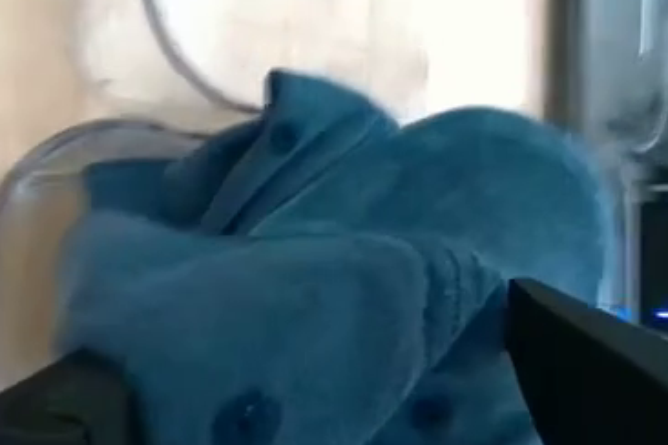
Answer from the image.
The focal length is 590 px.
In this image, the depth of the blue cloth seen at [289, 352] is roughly 3 in.
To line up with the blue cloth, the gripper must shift left.
